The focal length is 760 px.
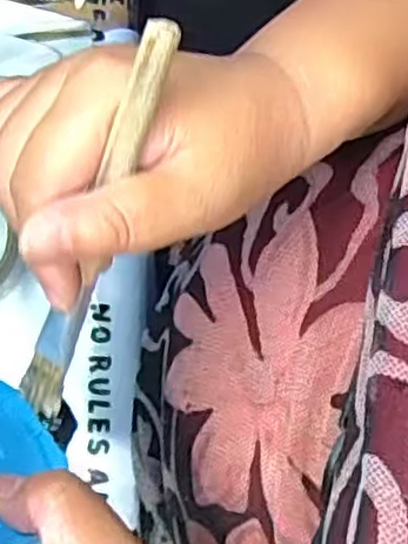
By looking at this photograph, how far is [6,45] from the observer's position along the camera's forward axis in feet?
1.64

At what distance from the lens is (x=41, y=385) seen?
0.933 ft

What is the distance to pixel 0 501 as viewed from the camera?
25.4 centimetres

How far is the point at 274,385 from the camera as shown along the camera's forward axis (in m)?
0.32

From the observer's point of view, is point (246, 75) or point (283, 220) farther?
point (283, 220)

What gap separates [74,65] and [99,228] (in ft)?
0.19

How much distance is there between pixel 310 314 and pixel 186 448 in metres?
0.09

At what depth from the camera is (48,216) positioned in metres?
0.22

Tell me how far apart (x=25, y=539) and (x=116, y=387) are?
0.23 metres

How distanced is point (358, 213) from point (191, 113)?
0.11 m

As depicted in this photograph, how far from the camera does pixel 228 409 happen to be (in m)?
0.33

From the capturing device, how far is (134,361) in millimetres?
484

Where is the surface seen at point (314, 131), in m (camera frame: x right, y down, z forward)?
(0.040, -0.051, 0.274)

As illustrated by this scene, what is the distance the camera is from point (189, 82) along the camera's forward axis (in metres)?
0.24

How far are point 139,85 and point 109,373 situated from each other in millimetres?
293

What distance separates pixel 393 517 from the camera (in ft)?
0.70

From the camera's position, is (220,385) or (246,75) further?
(220,385)

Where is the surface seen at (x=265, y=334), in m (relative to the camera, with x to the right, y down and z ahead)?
(0.025, 0.025, 0.325)

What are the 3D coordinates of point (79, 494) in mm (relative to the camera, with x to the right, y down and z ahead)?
(-40, 71, 251)

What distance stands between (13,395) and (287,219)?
0.14 metres
